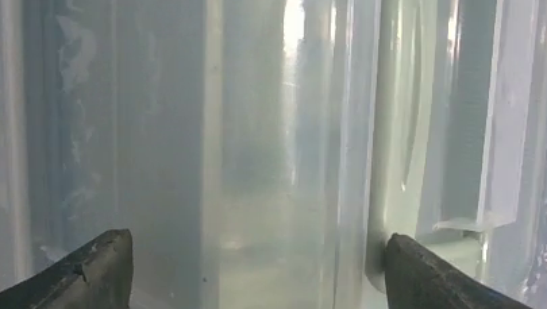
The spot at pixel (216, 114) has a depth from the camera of 5.1 inches.
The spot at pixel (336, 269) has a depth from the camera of 5.6 inches.
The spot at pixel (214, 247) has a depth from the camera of 5.2 inches.
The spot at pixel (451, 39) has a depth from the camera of 6.3 inches.
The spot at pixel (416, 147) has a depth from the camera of 5.9 inches.
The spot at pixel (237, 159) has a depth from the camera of 5.2 inches.
